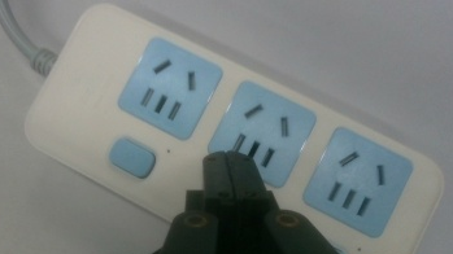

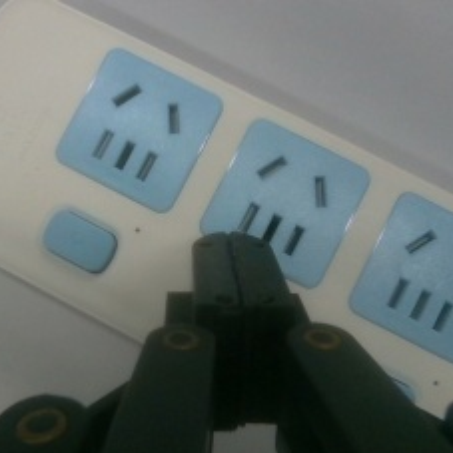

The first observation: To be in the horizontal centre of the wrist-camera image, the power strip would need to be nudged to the right.
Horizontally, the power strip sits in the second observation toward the left.
